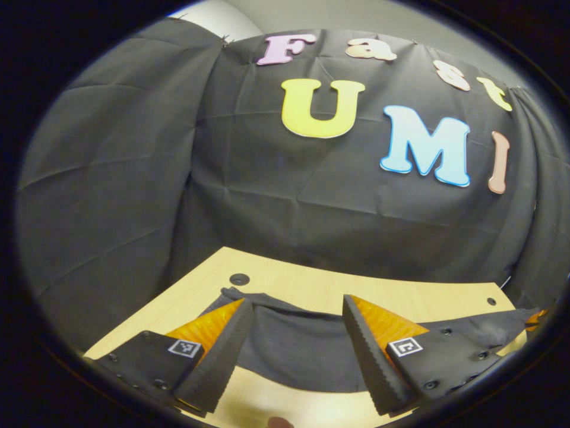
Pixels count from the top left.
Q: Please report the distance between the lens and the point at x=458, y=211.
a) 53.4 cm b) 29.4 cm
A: a
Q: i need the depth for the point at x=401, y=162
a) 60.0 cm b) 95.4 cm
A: a
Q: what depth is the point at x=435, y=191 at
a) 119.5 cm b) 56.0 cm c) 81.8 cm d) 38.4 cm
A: b
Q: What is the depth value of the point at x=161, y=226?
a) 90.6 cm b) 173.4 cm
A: a
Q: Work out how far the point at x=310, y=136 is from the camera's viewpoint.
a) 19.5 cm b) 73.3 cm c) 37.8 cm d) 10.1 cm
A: b
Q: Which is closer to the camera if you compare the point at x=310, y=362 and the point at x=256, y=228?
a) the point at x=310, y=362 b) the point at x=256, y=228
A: a
